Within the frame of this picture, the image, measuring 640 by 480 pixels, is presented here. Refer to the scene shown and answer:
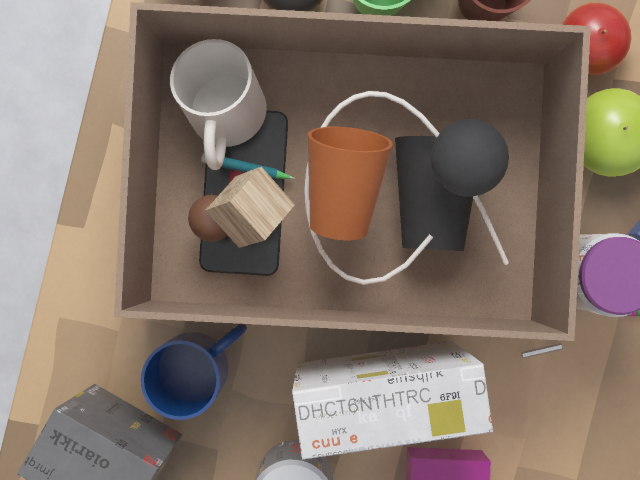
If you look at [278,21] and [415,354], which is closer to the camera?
[278,21]

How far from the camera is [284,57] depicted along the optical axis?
112.3 centimetres

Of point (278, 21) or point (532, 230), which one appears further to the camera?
point (532, 230)

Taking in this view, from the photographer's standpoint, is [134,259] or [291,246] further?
[291,246]

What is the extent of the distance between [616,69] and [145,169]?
0.464 metres

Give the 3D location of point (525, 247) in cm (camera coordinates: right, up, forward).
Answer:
(19.9, -0.7, 112.3)

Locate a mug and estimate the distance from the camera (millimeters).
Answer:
(215, 89), 1108 millimeters

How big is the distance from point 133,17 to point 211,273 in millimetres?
277

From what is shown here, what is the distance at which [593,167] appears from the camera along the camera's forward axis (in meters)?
1.078

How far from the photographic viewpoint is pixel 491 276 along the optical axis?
112.3 centimetres

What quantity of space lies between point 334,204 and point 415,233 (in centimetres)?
10.9

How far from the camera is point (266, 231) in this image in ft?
3.321

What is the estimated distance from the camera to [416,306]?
112.3 cm

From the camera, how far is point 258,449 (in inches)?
44.30

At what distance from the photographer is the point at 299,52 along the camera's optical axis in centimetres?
112.3

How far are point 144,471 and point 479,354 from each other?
35.4cm

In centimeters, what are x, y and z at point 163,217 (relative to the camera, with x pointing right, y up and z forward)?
(-15.2, 2.2, 112.3)

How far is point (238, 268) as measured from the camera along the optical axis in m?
1.115
